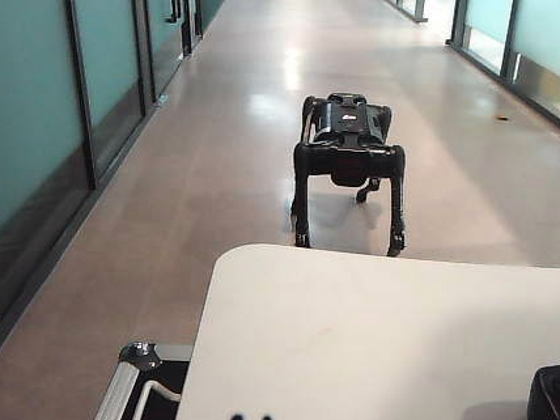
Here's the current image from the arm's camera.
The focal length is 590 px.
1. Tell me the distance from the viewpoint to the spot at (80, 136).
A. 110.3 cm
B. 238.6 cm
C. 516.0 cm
B.
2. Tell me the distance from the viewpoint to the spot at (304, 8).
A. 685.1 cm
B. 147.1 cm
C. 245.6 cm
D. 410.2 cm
A.
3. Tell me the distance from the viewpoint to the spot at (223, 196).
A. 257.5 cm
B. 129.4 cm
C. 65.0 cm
A.
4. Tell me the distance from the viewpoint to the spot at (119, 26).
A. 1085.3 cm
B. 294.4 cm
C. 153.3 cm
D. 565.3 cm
B.
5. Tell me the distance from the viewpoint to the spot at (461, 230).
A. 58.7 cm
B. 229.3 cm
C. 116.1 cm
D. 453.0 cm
B.
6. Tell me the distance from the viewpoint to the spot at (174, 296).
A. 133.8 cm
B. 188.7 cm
B.
